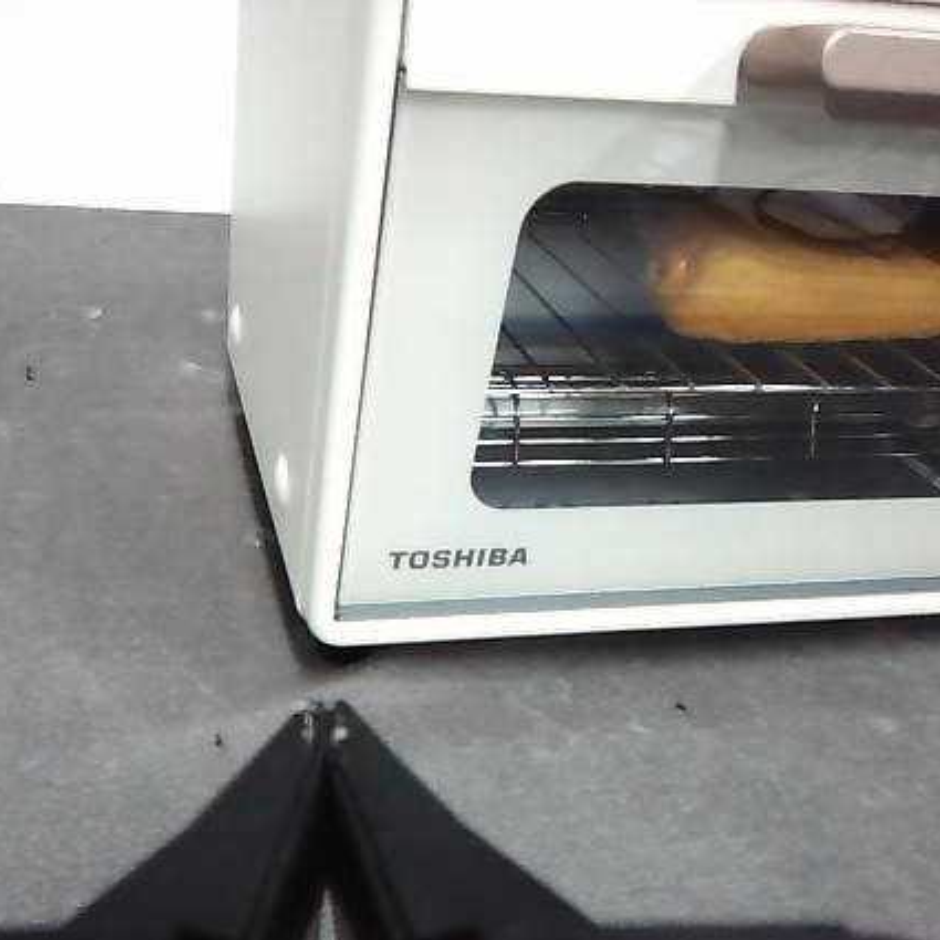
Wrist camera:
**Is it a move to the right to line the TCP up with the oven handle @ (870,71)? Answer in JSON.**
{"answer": true}

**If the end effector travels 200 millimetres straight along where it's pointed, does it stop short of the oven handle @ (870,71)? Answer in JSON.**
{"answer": false}

